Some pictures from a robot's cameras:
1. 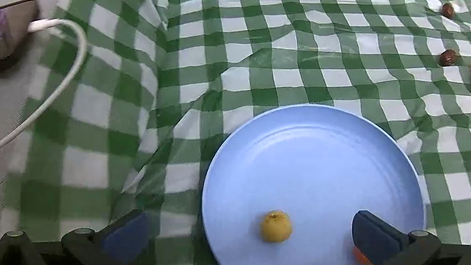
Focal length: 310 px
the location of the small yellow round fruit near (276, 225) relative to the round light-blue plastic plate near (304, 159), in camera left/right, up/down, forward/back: 31mm to the left, 49mm down and 52mm back
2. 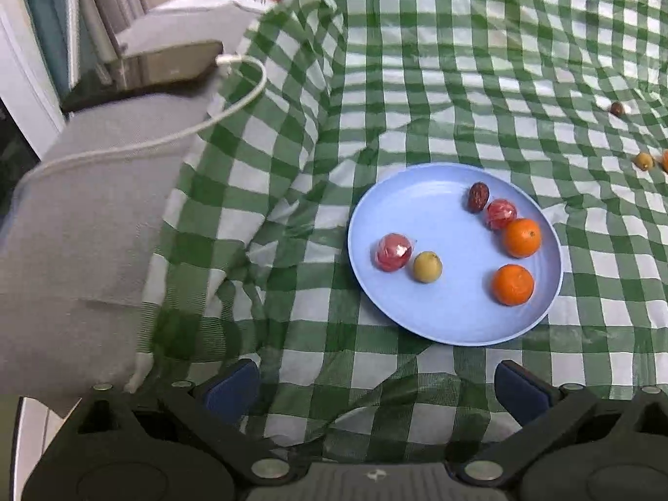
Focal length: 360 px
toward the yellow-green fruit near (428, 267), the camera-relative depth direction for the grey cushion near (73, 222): farther
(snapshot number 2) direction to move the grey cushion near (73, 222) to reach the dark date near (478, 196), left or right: right
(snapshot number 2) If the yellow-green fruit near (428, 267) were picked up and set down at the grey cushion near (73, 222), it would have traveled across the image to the left.
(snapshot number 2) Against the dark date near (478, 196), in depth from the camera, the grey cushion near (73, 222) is closer.
